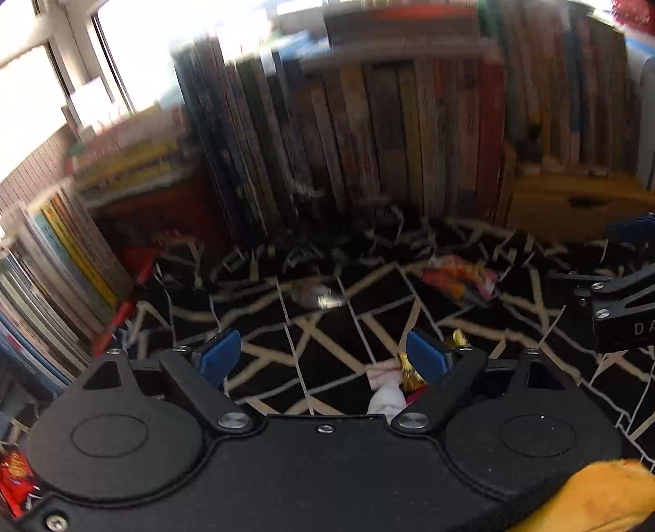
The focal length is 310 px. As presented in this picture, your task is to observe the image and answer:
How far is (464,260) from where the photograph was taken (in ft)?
1.042

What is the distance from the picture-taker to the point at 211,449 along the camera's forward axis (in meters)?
0.052

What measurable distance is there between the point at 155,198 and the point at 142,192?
0.84 inches

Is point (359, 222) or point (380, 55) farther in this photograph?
point (359, 222)

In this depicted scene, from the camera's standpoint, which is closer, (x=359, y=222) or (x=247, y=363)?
(x=247, y=363)

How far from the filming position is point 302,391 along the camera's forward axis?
0.274 metres

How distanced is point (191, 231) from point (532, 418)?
1.394 feet

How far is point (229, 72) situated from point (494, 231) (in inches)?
13.67

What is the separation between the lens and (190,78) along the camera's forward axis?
0.257 metres

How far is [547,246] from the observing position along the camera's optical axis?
317 millimetres

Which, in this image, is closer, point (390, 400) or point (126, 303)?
point (390, 400)

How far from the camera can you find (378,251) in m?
0.368

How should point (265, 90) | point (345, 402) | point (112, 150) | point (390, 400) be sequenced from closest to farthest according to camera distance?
point (390, 400) < point (345, 402) < point (265, 90) < point (112, 150)

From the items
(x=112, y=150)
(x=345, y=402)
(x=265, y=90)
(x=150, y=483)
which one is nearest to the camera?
(x=150, y=483)

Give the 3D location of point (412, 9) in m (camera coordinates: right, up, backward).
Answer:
(0.086, 0.248, -0.221)

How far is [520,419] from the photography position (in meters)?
0.051

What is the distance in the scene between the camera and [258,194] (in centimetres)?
36.9

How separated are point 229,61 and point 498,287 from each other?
1.235ft

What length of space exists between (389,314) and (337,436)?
10.59 inches

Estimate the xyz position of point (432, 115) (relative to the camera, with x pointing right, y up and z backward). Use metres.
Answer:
(0.115, 0.155, -0.293)

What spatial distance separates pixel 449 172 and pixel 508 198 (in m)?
0.078

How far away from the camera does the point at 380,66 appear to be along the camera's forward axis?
26.6 centimetres

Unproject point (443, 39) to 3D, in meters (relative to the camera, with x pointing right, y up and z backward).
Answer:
(0.114, 0.213, -0.227)
